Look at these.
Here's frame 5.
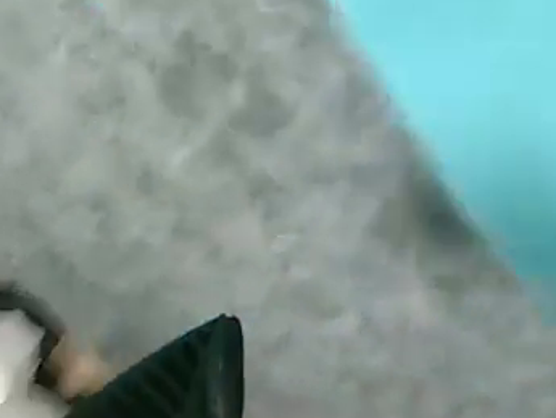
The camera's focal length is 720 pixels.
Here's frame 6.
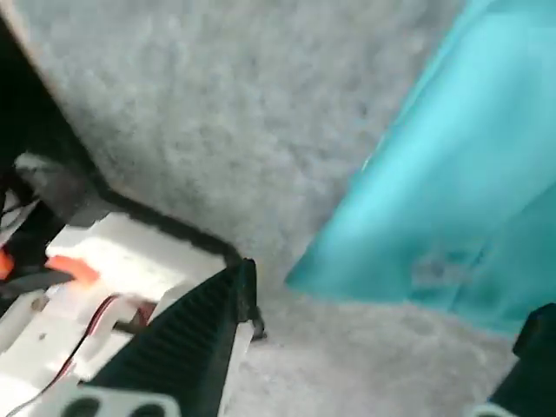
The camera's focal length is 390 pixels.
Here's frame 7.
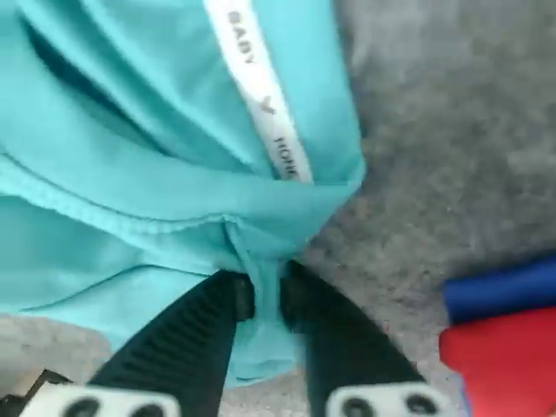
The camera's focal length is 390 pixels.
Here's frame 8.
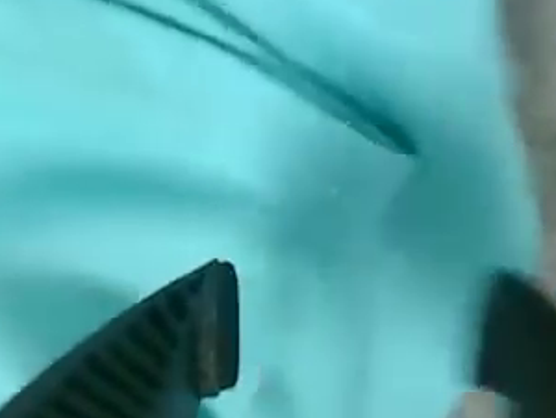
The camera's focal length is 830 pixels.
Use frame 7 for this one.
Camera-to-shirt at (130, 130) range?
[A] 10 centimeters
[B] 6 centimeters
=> [A]
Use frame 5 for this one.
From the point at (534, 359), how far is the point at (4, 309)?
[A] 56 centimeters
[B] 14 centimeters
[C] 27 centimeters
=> [B]
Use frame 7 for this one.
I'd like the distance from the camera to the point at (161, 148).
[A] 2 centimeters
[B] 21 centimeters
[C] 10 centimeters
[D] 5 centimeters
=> [C]
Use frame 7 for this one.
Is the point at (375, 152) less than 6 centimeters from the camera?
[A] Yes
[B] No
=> [B]
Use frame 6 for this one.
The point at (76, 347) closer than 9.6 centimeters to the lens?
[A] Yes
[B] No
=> [B]
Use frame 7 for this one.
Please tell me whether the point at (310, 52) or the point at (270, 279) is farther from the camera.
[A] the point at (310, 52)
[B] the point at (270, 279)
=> [B]
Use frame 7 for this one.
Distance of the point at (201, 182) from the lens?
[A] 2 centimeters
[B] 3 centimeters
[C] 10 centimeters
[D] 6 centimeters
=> [C]
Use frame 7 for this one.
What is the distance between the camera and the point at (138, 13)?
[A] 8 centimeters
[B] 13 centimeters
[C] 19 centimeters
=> [A]
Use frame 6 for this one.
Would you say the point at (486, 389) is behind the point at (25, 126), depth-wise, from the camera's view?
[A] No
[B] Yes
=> [B]
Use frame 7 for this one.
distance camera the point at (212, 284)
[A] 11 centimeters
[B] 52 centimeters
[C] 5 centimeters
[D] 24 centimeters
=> [A]
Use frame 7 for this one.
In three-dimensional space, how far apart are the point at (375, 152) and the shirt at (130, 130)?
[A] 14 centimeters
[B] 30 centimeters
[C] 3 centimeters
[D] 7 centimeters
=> [D]
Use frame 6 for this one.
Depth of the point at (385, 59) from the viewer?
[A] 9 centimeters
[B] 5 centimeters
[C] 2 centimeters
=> [A]
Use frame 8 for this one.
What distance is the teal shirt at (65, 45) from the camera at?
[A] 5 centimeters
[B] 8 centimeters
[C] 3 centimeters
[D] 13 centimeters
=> [D]
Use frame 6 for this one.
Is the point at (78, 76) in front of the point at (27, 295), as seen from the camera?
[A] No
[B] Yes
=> [B]
